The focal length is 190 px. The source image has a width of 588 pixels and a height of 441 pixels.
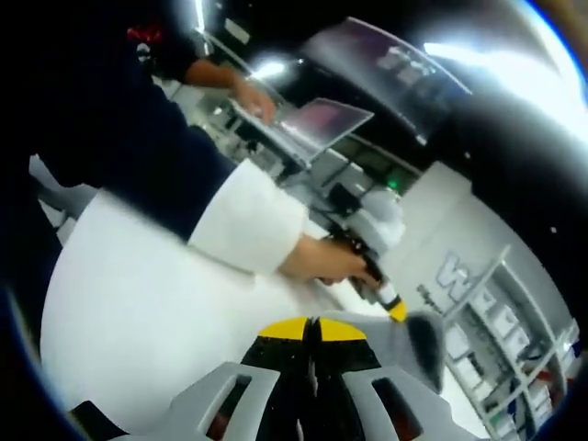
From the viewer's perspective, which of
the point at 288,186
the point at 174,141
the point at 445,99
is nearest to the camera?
the point at 174,141

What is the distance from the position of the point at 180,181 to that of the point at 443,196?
317.1 centimetres

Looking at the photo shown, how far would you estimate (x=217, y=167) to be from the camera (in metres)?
0.15

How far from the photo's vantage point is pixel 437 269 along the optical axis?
85.23 inches

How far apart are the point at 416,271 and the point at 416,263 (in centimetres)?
11.8

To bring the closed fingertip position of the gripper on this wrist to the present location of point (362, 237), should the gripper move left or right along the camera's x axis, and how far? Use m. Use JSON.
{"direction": "right", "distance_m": 0.062}

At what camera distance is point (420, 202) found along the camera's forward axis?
257.4 cm

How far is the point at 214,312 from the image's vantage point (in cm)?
12.2

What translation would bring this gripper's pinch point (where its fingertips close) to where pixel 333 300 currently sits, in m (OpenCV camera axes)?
(0.034, 0.069, 0.177)

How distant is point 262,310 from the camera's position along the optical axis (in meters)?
0.17

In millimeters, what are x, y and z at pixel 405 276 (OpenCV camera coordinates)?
(1403, 698, 2409)

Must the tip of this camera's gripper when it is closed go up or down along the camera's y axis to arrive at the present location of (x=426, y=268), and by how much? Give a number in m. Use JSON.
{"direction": "down", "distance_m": 0.530}

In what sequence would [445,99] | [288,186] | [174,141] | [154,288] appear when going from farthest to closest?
1. [288,186]
2. [445,99]
3. [174,141]
4. [154,288]

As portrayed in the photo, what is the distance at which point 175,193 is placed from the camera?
5.13 inches

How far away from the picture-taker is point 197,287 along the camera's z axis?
0.13 m

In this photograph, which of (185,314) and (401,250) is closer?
(185,314)

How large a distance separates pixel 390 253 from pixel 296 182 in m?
1.68

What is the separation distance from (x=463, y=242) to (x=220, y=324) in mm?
2979

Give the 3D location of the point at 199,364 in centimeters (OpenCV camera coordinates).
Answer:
(-6.3, 8.1, 8.0)

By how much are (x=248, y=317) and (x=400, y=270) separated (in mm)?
2773

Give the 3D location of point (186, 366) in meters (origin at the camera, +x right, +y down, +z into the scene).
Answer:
(-0.067, 0.079, 0.072)

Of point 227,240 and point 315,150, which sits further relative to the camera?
point 315,150

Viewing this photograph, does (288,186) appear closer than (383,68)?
No

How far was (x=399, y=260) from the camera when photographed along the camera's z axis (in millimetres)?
2528

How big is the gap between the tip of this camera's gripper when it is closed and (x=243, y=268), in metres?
0.09

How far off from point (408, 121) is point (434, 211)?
2530 mm

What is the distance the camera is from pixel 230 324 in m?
0.12
